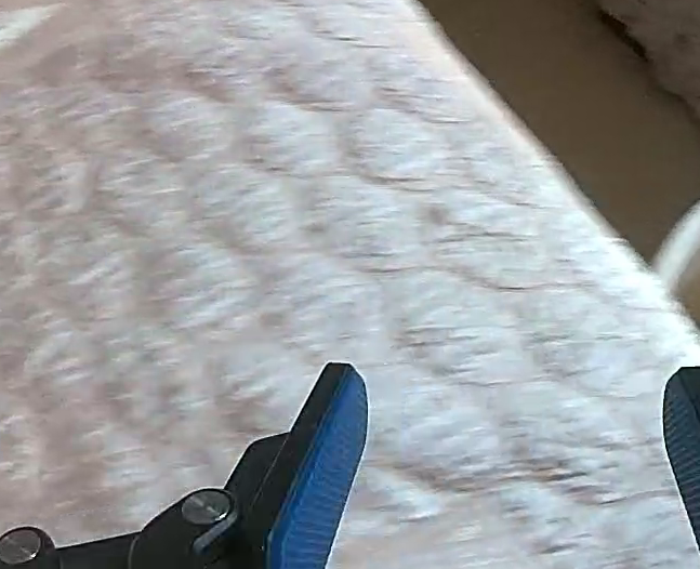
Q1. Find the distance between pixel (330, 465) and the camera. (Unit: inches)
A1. 4.0

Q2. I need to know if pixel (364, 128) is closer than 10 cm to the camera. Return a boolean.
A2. false

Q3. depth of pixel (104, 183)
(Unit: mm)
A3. 226

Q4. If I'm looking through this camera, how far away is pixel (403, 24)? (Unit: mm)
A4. 264

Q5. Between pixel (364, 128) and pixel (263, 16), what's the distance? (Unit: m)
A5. 0.082

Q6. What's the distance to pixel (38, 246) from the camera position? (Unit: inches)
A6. 8.4

